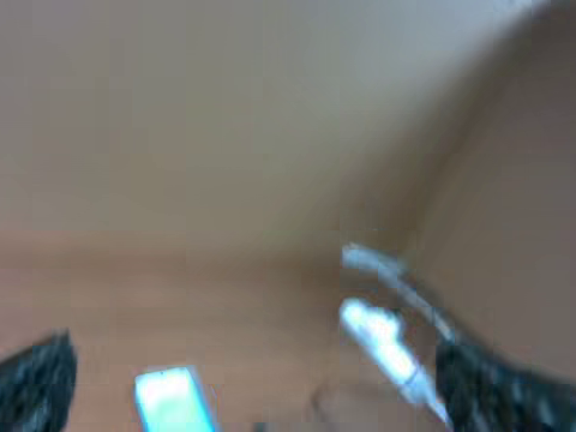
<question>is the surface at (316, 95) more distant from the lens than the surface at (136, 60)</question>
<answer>yes</answer>
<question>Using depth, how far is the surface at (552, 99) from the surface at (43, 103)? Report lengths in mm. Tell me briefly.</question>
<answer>Just about 991 mm.</answer>
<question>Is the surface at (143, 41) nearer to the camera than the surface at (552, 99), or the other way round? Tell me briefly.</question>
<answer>The surface at (143, 41) is nearer.</answer>
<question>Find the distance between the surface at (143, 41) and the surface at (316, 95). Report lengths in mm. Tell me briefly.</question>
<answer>That's roughly 326 mm.</answer>
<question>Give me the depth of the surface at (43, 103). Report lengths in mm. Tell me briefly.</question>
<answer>Looks like 521 mm.</answer>
